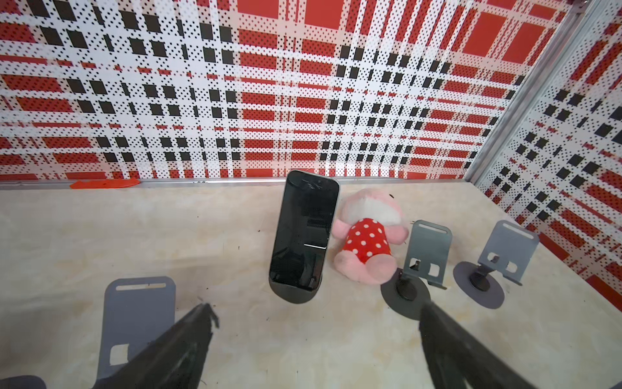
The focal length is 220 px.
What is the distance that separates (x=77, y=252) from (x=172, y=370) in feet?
1.348

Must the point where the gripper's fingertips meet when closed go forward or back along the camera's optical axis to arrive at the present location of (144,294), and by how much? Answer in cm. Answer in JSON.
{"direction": "forward", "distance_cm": 10.9}

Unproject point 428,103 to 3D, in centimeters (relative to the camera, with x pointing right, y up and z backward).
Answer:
(28.6, 21.1, -56.0)

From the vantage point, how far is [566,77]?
1.680 feet

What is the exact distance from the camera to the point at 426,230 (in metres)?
0.324

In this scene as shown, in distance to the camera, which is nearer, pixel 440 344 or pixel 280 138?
pixel 440 344

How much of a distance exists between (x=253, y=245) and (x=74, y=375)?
0.766 ft

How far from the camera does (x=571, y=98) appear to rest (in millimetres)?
505

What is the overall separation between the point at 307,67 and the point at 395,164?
367 mm

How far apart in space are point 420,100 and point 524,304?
446 mm

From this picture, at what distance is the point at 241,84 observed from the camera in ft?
1.449

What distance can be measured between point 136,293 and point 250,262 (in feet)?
0.572

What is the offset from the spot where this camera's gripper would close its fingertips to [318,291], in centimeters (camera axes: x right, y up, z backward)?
(0.5, -9.5, -24.9)

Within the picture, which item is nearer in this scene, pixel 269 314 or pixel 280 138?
pixel 269 314

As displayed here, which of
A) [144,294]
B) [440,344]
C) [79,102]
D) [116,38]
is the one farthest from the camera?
[79,102]

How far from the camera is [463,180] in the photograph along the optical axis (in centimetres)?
72.8

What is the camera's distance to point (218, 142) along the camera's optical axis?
1.660 feet

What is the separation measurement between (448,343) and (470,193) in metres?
0.685

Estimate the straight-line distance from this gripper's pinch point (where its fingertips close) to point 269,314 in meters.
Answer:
0.249

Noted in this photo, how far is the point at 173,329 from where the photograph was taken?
0.075m

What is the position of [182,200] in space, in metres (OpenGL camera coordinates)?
(-0.271, -0.017, -0.445)

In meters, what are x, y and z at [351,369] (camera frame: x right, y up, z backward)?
(0.044, -0.209, -0.274)

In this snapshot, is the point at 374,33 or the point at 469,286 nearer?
the point at 469,286

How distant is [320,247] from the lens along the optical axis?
0.947ft

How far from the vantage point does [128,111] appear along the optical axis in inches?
16.66

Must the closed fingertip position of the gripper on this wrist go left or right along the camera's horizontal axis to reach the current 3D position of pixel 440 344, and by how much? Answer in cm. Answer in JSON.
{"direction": "right", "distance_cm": 4.6}

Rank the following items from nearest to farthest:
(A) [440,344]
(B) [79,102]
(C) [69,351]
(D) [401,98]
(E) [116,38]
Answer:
(A) [440,344]
(C) [69,351]
(E) [116,38]
(B) [79,102]
(D) [401,98]
